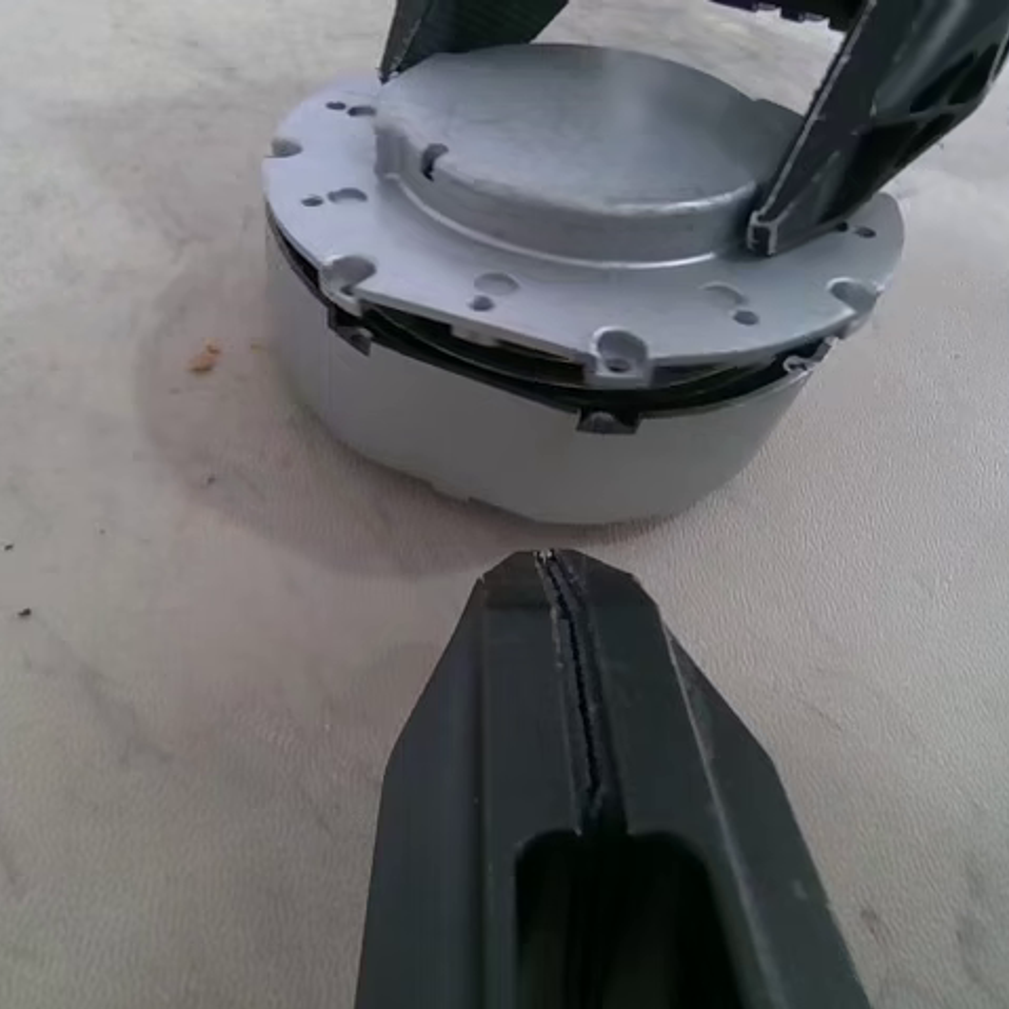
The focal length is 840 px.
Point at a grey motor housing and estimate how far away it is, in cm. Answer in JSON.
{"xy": [531, 317], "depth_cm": 10.4}
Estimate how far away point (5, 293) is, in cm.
15.3
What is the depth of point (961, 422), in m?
0.159
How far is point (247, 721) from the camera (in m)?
0.111
